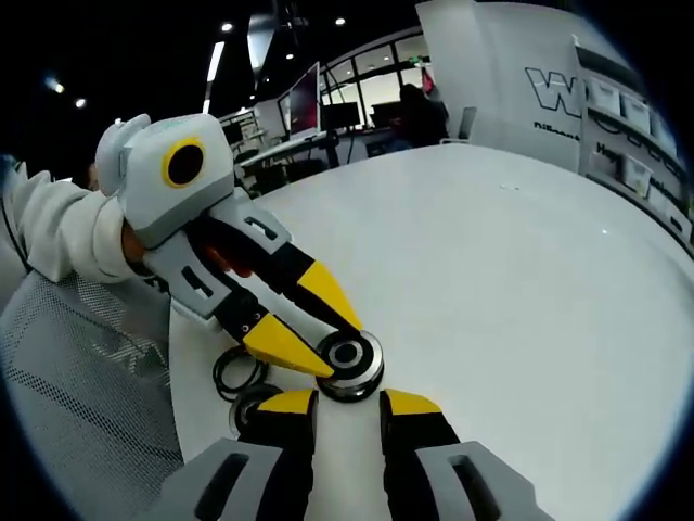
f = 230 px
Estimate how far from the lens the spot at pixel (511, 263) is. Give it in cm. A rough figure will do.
about 19 centimetres
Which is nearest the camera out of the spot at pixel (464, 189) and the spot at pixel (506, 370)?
the spot at pixel (506, 370)
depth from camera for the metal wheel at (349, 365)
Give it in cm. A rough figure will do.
about 12 centimetres
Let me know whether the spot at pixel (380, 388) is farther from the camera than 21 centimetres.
no
